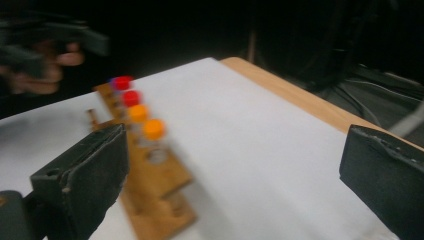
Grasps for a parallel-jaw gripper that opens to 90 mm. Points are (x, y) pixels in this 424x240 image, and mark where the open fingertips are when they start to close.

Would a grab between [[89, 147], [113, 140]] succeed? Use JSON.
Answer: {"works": false, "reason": "misses"}

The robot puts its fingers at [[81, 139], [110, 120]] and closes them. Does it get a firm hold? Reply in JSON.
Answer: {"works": true}

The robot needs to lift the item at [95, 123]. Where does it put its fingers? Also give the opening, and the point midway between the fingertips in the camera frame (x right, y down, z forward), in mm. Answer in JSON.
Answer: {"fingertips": [[87, 133], [109, 126]], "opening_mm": 32, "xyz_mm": [-170, 15, 327]}

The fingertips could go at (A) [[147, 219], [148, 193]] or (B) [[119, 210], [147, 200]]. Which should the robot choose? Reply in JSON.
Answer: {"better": "B", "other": "misses"}

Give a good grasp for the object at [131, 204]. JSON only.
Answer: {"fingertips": [[120, 212], [147, 201]]}

